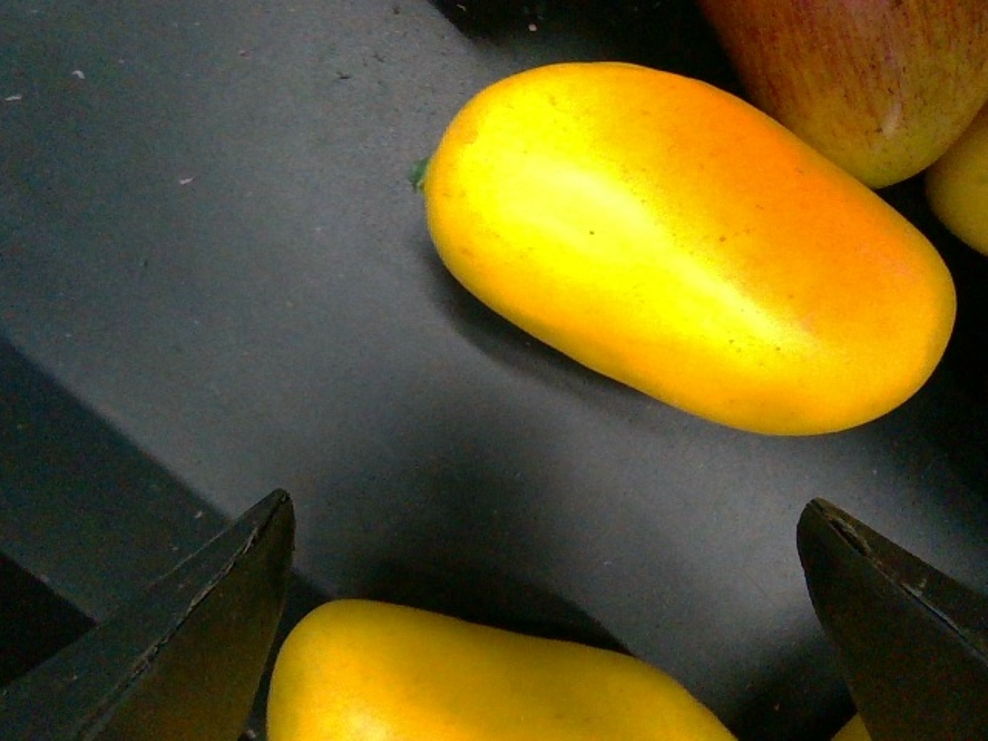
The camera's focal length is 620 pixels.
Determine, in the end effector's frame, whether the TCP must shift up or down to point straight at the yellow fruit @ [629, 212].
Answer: up
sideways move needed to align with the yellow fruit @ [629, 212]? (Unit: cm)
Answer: right by 1.5
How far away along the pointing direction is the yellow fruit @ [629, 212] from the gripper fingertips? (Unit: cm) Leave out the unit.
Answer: 3.1
